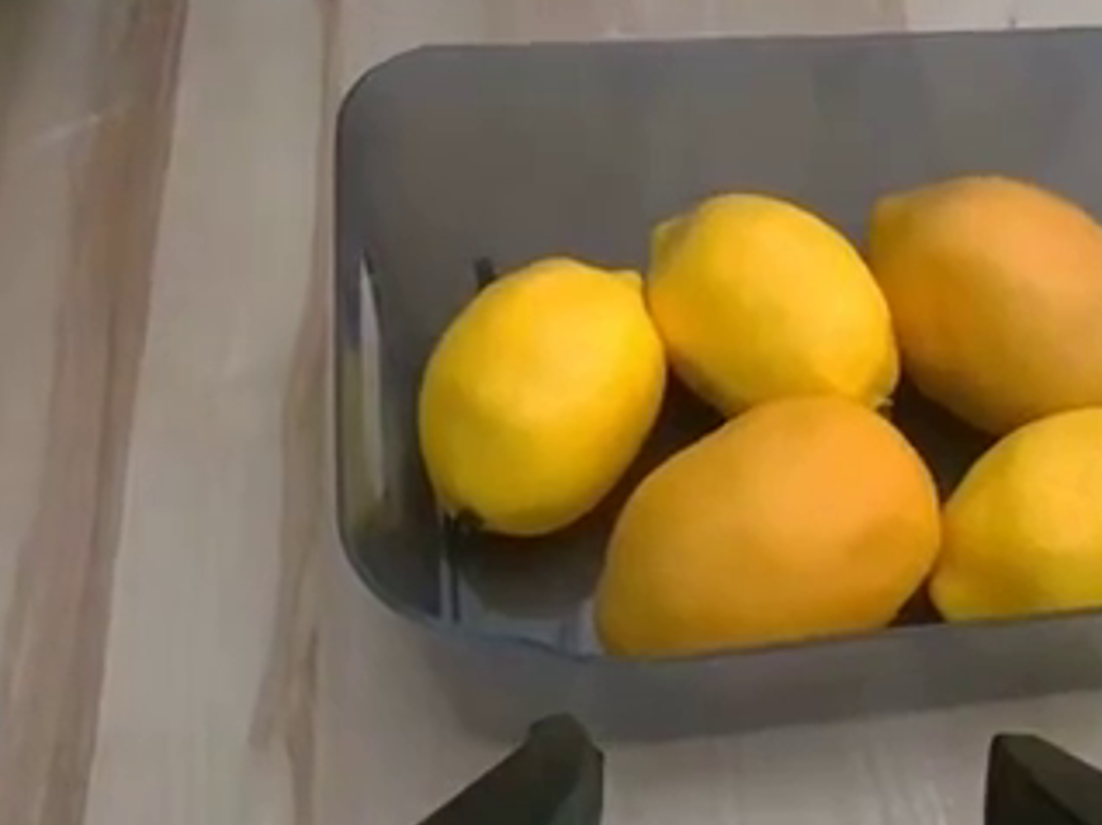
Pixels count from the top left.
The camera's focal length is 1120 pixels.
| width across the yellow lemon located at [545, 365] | 5.3 cm |
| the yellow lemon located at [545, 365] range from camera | 24.1 cm |
